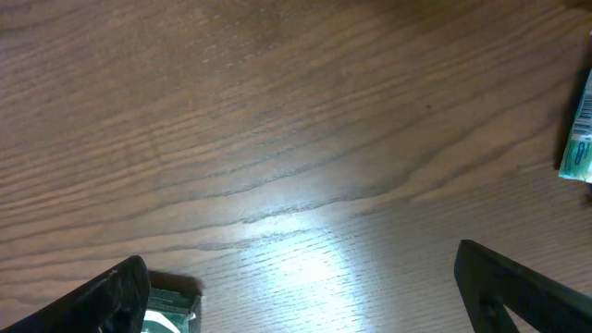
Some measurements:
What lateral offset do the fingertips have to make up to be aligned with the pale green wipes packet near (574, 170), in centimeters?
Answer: right by 18.7
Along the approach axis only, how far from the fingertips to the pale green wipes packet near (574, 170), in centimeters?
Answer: 10.8
